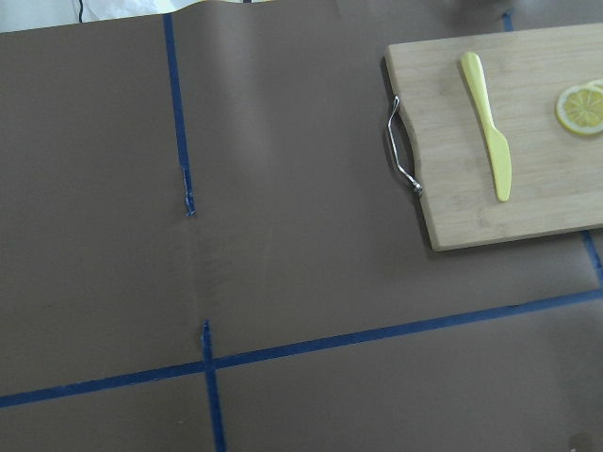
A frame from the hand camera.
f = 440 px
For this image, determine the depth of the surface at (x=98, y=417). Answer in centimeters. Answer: 39.3 centimeters
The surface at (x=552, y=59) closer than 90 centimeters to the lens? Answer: yes
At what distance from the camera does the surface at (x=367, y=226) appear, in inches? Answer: 16.6 inches
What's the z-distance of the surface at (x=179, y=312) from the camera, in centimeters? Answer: 41.1 centimeters
